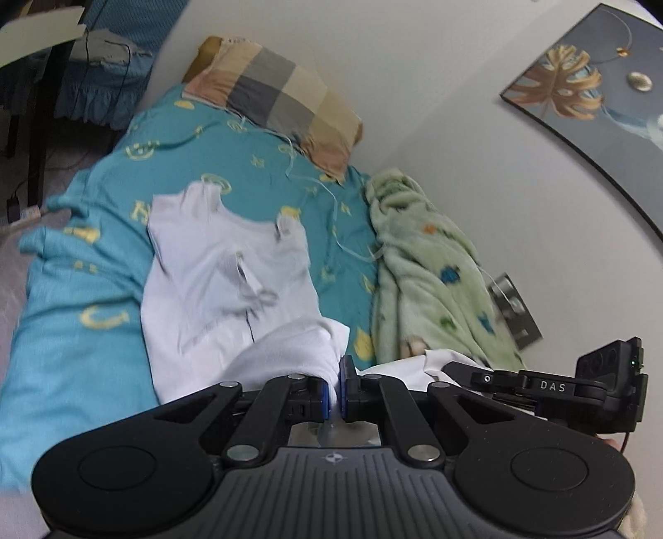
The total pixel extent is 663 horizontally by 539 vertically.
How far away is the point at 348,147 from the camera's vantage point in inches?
47.89

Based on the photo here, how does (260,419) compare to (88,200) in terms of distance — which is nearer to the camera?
(260,419)

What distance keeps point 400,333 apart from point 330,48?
124.6cm

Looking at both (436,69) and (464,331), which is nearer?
(464,331)

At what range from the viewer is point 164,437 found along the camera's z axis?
0.062 meters

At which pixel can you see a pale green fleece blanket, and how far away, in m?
[427, 265], 0.743 m

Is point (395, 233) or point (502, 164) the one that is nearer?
point (395, 233)

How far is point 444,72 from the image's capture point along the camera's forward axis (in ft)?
3.986

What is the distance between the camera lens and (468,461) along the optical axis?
2.26 inches

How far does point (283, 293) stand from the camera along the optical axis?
20.45 inches

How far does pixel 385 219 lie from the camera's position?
1.011 meters

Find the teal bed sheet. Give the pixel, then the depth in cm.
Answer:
(83,290), 29.5 cm

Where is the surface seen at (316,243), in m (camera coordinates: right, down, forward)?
(-0.044, -0.119, 0.760)

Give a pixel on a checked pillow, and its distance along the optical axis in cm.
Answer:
[281,96], 98.2 cm

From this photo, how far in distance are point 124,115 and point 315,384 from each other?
1.165 meters

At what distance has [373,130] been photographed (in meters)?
1.439

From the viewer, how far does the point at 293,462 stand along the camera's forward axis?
6.1 centimetres

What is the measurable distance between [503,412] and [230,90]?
116.3 centimetres

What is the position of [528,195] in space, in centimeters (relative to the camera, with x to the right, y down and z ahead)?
(71.1, -34.9, 93.3)

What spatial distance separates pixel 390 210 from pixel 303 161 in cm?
35.2
